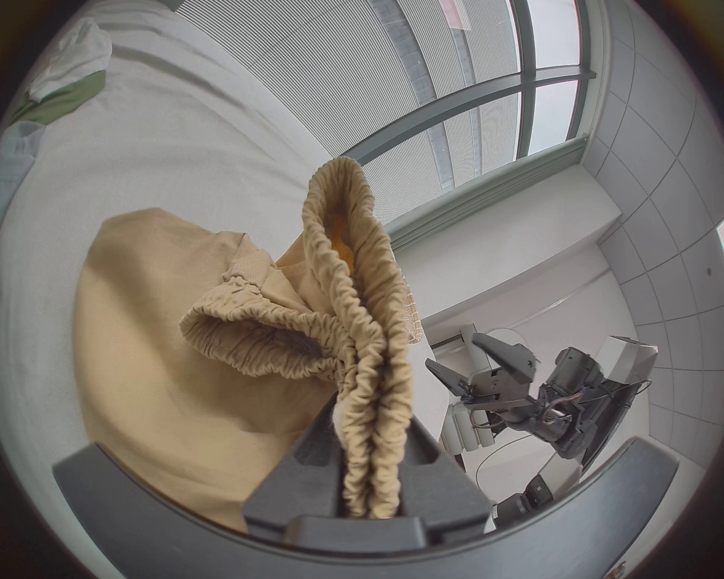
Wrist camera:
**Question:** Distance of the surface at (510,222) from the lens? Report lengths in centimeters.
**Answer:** 160.8

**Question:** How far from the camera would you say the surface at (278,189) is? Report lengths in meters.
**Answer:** 0.332

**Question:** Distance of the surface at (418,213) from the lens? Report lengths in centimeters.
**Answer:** 161.9

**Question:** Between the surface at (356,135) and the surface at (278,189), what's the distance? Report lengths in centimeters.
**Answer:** 109.3

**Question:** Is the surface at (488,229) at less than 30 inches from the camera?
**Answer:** No

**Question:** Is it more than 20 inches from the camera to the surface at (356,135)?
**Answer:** Yes

